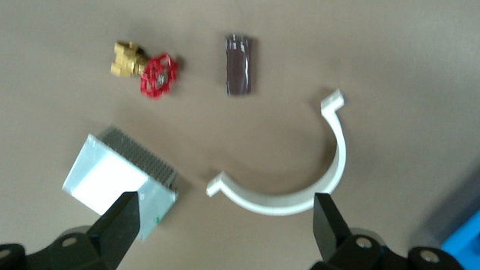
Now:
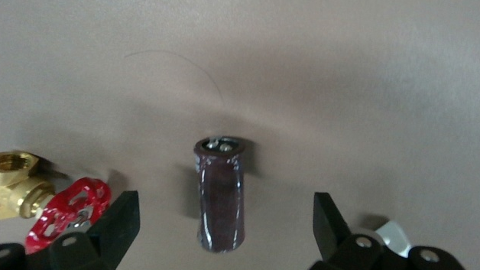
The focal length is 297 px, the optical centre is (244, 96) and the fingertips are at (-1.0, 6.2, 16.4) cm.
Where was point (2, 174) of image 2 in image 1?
[124, 49]
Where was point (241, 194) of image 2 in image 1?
[248, 65]
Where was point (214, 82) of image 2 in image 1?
[238, 4]
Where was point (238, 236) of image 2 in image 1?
[246, 88]
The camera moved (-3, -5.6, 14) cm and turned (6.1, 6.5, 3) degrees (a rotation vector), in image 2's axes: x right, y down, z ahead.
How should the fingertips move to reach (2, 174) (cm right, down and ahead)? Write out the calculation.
Match in image 1: (124, 49)
Lens distortion: small
Corrected for the turn = (124, 49) rotated by (-6.1, -6.5, -3) degrees = (83, 87)
Parallax in y = 87 - 174 = -87 px
Pixels from centre = 87 - 96 = -9 px
Depth = (focal length * move down - pixels from centre * move ahead) / parallax = (297 * (-5.6) - (-9) * 14) / (-87) = (-1663.2 - (-126)) / (-87) = -1537.2 / (-87) = 17.7 cm
Right of the camera ≈ -14.6 cm
Down from the camera ≈ 4.7 cm
From the fingertips = (right, down, depth) - fingertips = (-14.6, 4.7, 17.7) - (-1.0, 6.2, 16.4) = (-13.6, -1.5, 1.3) cm
If I closed now, would that point be between the fingertips? no
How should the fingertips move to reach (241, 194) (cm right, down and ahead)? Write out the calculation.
Match in image 1: (248, 65)
Lens distortion: small
Corrected for the turn = (248, 65) rotated by (-6.1, -6.5, -3) degrees = (213, 97)
Parallax in y = 97 - 194 = -97 px
Pixels from centre = 97 - 96 = 1 px
Depth = (focal length * move down - pixels from centre * move ahead) / parallax = (297 * (-5.6) - 1 * 14) / (-97) = (-1663.2 - 14) / (-97) = -1677.2 / (-97) = 17.3 cm
Right of the camera = (x - centre x) * depth / focal length = (241 - 244) * 17.3 / 297 = -0.2 cm
Down from the camera = (y - centre y) * depth / focal length = (194 - 96) * 17.3 / 297 = 5.7 cm
From the fingertips = (right, down, depth) - fingertips = (-0.2, 5.7, 17.3) - (-1.0, 6.2, 16.4) = (0.8, -0.5, 0.9) cm
If I closed now, would that point be between the fingertips? maybe
